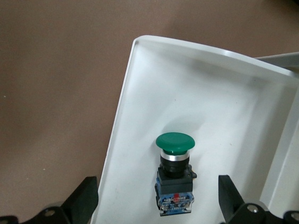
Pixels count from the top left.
[request] sideways offset the button located at (x=175, y=173) vs gripper
Give it in m.
[reply] Right: 0.015 meters
[request] How far ahead along the tool axis is the button located at (x=175, y=173) from the TCP? Give it in m.
[reply] 0.031 meters
